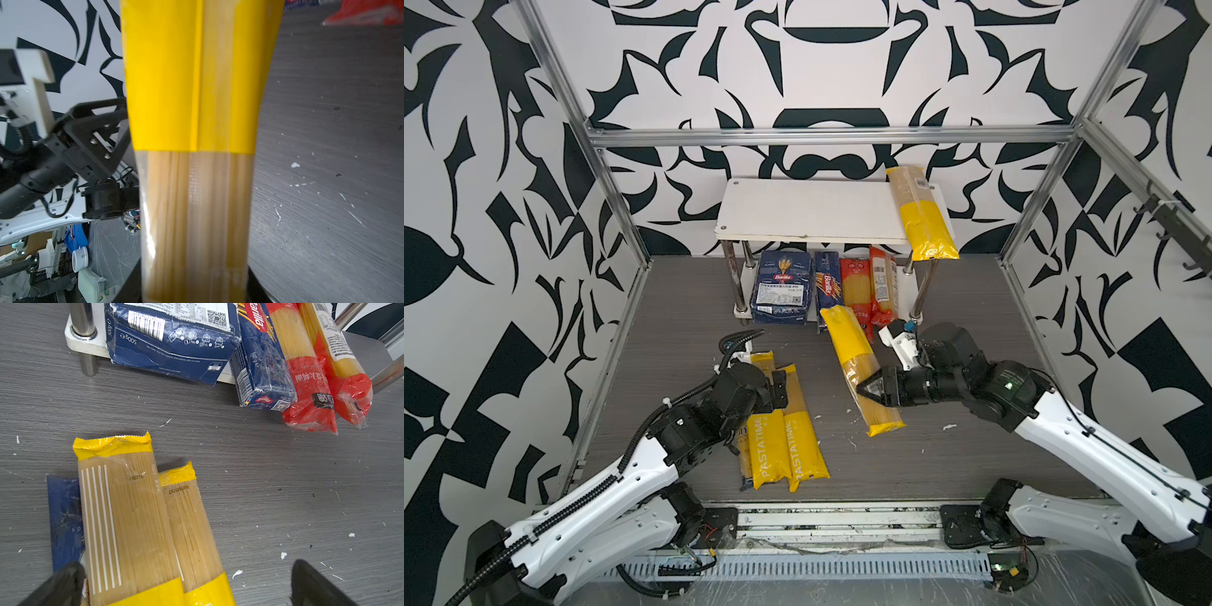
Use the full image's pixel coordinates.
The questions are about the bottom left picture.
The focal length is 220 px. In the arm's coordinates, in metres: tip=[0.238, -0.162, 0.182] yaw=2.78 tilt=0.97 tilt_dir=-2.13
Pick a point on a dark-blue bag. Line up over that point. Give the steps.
Dark-blue bag: at (64, 513)
Where the gripper would land: (144, 573)
Error right in the image: about -0.082 m
Error up in the image: about 0.051 m
Image right, in the arm's axes = (cos(yaw), sin(yaw)) = (cos(2.78), sin(2.78)) = (-0.935, 0.354)
Image up, in the arm's axes = (-sin(yaw), cos(yaw)) = (-0.354, -0.935)
Move = error right * image right + error up * image up = -0.082 * (-0.935, 0.354) + 0.051 * (-0.354, -0.935) = (0.059, -0.077) m
Goal = tip + move = (0.238, -0.162) + (0.059, -0.077) = (0.297, -0.239) m
Distance to move = sqrt(0.059^2 + (-0.077)^2) = 0.097 m
Already lined up (within 0.02 m)? 0.097 >= 0.02, so no
